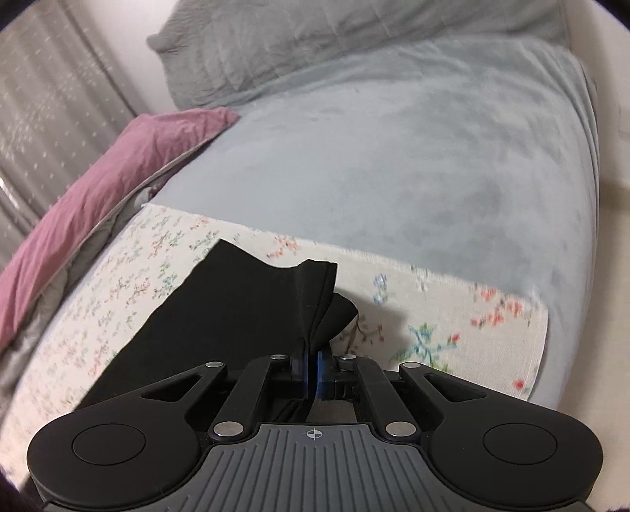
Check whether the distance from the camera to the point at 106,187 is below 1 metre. yes
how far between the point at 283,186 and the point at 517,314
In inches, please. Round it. 12 inches
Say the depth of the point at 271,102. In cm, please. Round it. 73 centimetres
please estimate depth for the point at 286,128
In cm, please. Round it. 52 centimetres
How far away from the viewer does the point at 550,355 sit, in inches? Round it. 5 inches
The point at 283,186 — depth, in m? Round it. 0.36 metres
